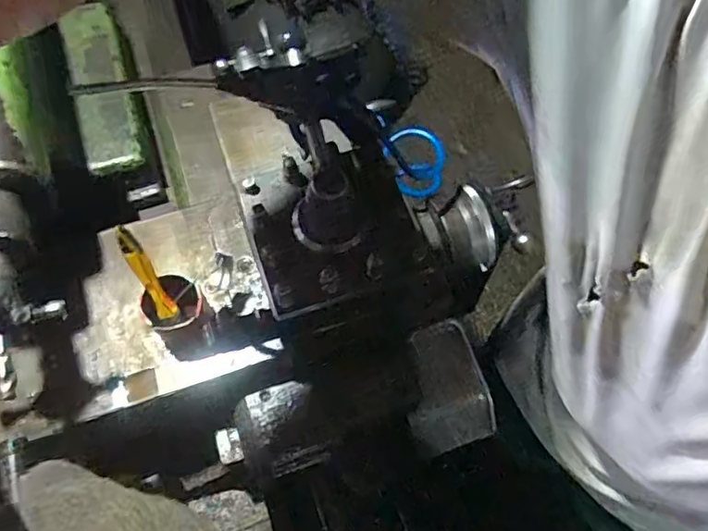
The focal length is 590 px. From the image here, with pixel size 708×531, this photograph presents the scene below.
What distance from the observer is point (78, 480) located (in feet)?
0.73

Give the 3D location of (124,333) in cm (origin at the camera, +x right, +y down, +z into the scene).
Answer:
(-24.7, 7.3, 63.2)

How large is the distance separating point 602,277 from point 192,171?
1.888ft

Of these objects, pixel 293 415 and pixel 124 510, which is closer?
pixel 124 510

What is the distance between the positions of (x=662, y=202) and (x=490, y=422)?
0.47m

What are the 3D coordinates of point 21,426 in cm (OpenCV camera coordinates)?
(-33.0, 16.0, 58.4)

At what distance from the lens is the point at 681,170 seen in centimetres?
26.9

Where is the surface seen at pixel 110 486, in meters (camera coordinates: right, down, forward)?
(-0.090, 0.082, 0.218)

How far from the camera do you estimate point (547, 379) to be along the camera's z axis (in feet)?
1.99

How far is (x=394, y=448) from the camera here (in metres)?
0.69

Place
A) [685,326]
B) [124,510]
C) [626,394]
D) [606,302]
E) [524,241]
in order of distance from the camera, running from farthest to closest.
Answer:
[524,241]
[626,394]
[606,302]
[685,326]
[124,510]

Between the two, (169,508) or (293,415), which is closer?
(169,508)

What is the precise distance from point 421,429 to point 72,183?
1.717 ft

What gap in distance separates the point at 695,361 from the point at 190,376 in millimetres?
469

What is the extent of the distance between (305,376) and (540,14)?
485 millimetres

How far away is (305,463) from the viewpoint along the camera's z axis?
2.129 feet

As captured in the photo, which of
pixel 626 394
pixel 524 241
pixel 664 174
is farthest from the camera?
pixel 524 241

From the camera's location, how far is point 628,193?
29.9 cm

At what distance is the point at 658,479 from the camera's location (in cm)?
44.2

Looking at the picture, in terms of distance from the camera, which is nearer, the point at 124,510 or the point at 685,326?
the point at 124,510

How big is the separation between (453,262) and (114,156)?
449mm

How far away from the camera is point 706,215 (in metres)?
0.26

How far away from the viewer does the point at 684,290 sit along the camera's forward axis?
11.92 inches
